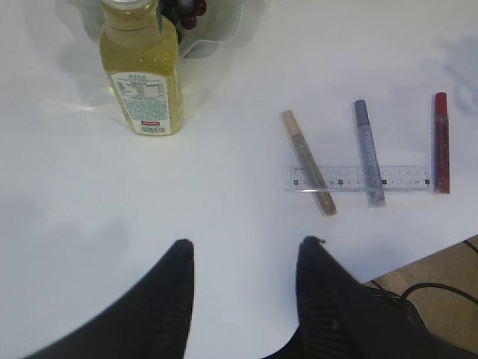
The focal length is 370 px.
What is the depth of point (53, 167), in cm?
38.8
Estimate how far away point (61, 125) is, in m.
0.404
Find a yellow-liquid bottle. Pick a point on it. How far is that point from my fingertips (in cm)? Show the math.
Where the fingertips would meet: pixel (246, 264), depth ≈ 12.0 cm
Yellow-liquid bottle: pixel (138, 43), depth ≈ 27.4 cm
Ahead = object depth - fingertip depth = 27.4 - 12.0 = 15.4 cm
Right of the fingertips ≈ -7.7 cm
Down from the fingertips ≈ -12.4 cm
Total distance = √(ahead² + right² + down²) = √(15.4² + (-7.7)² + (-12.4)²) = 21.2 cm
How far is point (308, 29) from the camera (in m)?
0.483
